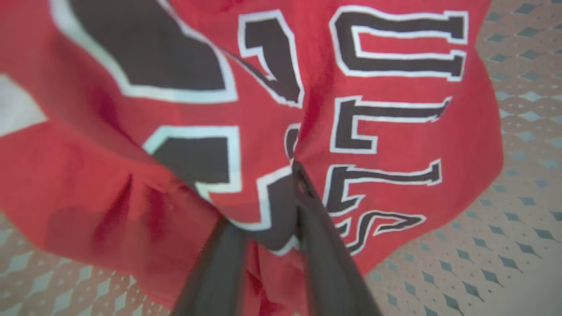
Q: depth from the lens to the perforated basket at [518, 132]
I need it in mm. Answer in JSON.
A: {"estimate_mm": 125}
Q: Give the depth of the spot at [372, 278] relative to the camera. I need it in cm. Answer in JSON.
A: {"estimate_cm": 13}
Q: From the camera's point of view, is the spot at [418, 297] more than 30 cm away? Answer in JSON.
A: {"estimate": false}
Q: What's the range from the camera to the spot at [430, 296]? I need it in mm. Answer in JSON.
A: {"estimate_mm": 108}
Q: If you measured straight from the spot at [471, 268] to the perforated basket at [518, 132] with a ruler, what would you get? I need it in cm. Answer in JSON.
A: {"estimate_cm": 9}
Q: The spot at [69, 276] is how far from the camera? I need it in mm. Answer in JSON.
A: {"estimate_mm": 97}
